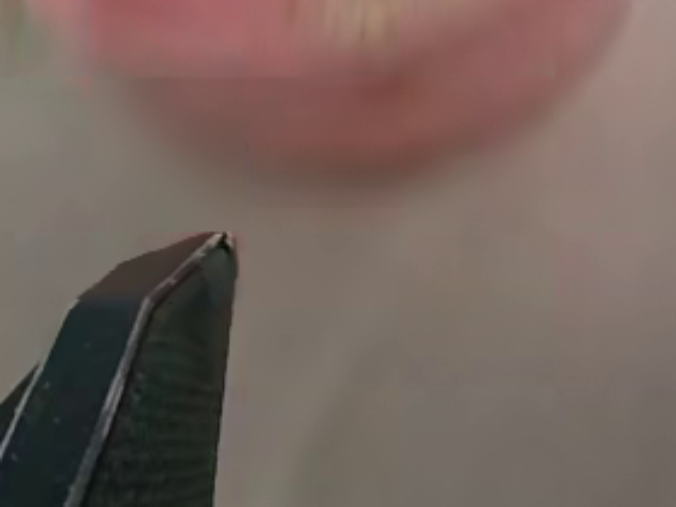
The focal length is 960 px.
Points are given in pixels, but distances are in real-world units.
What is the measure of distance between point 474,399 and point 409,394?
0.036 feet

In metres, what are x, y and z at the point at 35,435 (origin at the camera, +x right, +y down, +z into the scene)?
(-0.020, 0.012, 0.066)

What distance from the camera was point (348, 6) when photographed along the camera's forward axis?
222 mm

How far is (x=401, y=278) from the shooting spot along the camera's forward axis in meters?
0.174

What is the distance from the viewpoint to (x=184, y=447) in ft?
0.263

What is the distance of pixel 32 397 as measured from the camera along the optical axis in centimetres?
6.9

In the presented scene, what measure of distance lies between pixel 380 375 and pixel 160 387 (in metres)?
0.087

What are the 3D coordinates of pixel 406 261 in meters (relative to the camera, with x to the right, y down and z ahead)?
(0.013, 0.002, 0.176)

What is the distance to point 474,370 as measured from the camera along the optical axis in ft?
0.504

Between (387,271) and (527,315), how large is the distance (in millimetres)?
28

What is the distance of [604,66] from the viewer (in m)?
0.197

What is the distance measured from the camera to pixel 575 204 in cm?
17.6

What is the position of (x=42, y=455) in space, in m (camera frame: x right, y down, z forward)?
(-0.019, 0.013, 0.064)

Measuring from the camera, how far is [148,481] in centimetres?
7.1

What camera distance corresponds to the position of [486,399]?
14.7 centimetres
